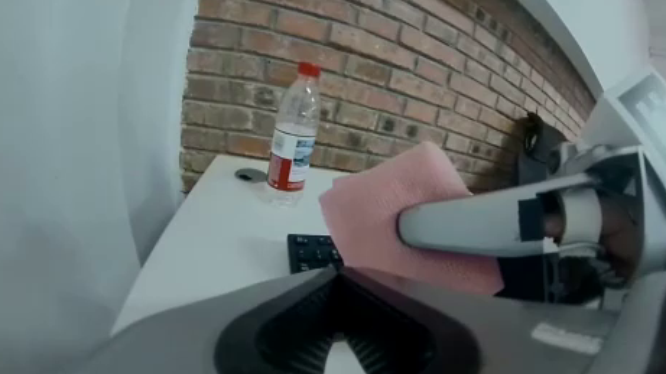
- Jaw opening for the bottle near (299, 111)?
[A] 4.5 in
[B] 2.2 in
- B
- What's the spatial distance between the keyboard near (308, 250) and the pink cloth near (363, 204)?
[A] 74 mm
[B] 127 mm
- B
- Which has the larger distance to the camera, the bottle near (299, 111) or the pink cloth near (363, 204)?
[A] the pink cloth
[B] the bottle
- B
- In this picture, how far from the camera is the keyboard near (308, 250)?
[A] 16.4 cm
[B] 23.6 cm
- B
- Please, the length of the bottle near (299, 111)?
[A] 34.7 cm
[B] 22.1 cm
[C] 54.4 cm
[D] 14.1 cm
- B
